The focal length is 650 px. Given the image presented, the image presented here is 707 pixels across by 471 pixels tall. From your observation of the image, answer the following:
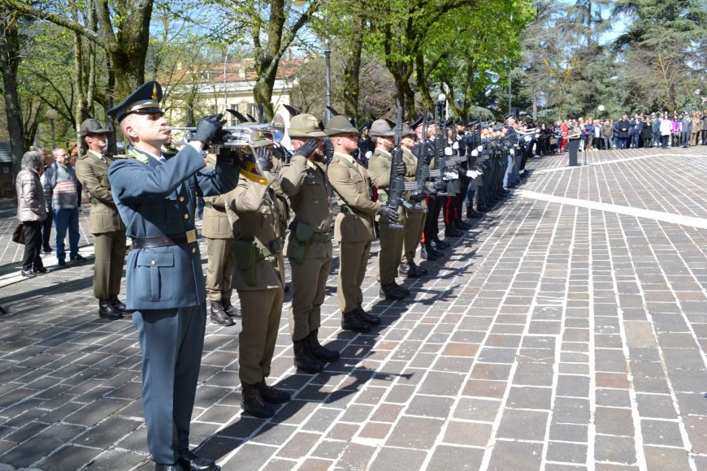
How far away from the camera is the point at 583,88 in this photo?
2004 inches

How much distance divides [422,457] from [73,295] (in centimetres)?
621

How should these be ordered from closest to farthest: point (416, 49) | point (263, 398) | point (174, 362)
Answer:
point (174, 362), point (263, 398), point (416, 49)

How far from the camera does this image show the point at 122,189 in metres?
3.23

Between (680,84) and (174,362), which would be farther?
(680,84)

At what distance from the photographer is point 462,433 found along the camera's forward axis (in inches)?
156

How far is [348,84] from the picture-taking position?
13.8m

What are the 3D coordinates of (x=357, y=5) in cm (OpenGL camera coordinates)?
(8, 487, -1357)

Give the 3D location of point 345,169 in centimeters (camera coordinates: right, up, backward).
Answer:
(-7, 61, -595)

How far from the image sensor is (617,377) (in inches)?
187

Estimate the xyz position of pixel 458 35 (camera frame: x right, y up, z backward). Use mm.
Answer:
(4636, 8835, -28405)

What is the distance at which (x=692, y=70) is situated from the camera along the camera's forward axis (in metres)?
46.5

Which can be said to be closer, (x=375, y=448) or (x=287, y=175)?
(x=375, y=448)

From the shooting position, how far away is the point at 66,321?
697cm

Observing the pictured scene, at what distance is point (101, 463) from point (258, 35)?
1361 centimetres

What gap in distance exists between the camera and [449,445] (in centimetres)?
383

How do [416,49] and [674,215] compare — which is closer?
[674,215]

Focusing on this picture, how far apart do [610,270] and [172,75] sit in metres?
33.6

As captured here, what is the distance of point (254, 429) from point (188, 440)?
53 cm

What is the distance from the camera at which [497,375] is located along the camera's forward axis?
486cm

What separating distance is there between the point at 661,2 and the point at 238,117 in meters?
51.8

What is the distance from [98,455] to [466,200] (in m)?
11.2

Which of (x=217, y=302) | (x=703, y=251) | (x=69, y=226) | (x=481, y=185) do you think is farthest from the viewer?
(x=481, y=185)
